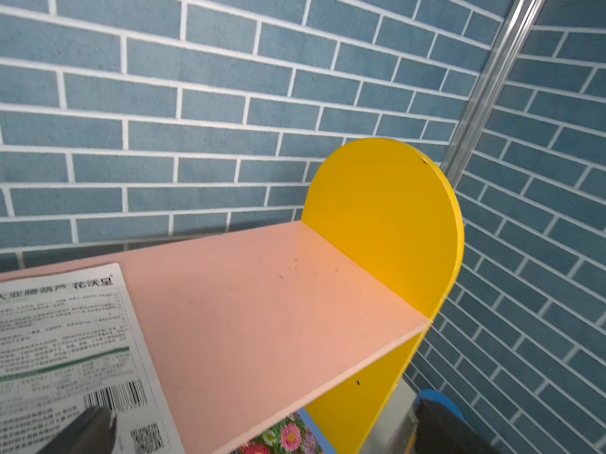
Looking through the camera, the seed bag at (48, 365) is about 179 mm away.
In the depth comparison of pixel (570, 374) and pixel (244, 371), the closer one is pixel (244, 371).
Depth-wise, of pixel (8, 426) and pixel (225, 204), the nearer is pixel (8, 426).
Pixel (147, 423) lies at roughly 175 mm from the camera.
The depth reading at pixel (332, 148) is 541 mm.
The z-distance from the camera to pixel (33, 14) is 266 mm.
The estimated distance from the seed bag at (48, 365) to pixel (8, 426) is 37 mm.
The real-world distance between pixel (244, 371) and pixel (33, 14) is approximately 352 mm.
